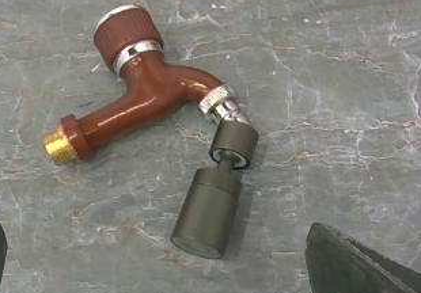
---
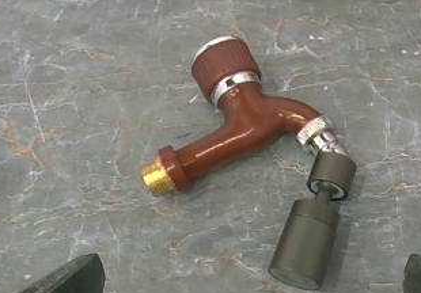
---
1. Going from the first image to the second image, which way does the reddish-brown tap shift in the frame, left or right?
right
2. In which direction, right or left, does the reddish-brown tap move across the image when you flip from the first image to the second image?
right
